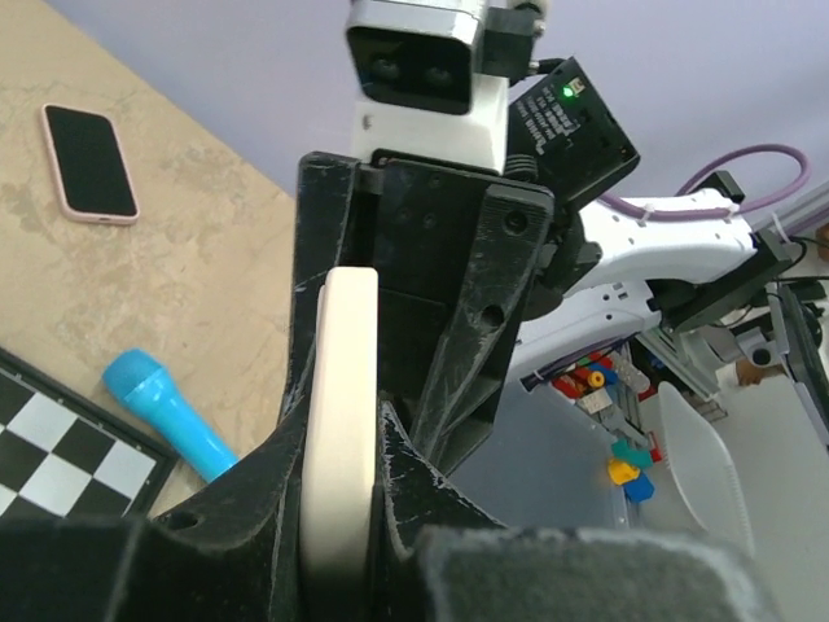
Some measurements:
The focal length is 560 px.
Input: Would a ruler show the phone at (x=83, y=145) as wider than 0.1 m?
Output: no
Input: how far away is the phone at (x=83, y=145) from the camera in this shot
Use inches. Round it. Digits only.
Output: 23
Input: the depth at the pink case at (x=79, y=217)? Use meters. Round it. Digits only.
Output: 0.55
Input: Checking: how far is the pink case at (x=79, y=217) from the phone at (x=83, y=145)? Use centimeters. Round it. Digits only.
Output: 10
